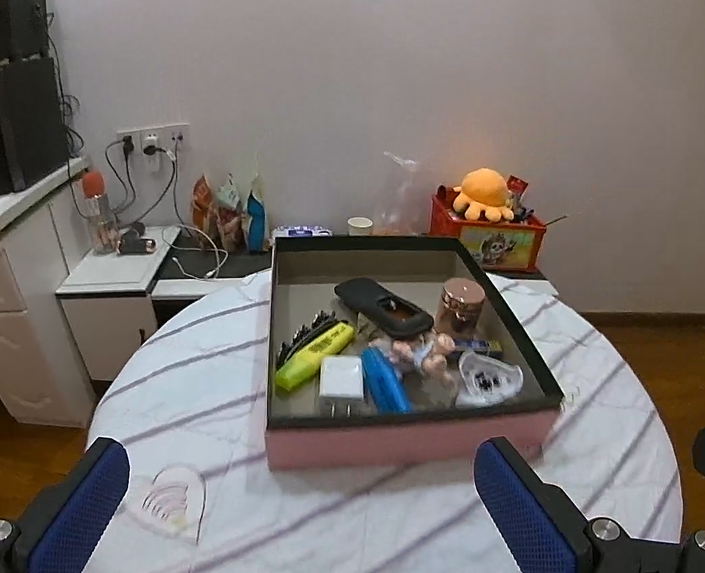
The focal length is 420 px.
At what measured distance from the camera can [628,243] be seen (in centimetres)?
153.1

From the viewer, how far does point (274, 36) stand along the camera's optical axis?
1.056 m

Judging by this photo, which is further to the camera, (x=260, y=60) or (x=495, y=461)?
(x=260, y=60)

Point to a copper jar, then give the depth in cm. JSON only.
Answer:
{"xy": [461, 308], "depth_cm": 41.5}

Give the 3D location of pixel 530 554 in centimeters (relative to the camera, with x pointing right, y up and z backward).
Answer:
(4.1, -5.7, -7.2)

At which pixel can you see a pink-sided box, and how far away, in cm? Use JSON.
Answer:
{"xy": [410, 442], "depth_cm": 28.7}

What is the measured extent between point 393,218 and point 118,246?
2.805 ft

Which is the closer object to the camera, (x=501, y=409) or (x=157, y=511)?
(x=157, y=511)

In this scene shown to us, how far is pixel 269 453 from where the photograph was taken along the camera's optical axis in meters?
0.274

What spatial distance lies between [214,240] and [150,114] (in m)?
0.468

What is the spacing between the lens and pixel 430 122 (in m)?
1.232

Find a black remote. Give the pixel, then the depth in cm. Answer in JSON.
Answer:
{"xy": [383, 312], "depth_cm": 38.9}

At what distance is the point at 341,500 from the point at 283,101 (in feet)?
3.790

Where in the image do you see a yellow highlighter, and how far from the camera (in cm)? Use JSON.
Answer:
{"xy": [313, 354], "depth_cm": 38.1}

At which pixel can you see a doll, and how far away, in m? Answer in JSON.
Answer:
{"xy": [417, 352], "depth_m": 0.355}

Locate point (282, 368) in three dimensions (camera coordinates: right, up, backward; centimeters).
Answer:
(-6.2, -7.3, -36.3)

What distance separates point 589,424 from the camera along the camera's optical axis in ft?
1.117

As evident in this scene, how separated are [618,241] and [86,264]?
1.998 m

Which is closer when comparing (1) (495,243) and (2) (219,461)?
(2) (219,461)

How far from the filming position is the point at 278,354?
0.384 metres

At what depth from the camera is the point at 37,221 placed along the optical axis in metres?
0.880

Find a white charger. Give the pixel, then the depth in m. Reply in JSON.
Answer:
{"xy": [342, 380], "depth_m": 0.349}

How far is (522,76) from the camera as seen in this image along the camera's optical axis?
1164 millimetres
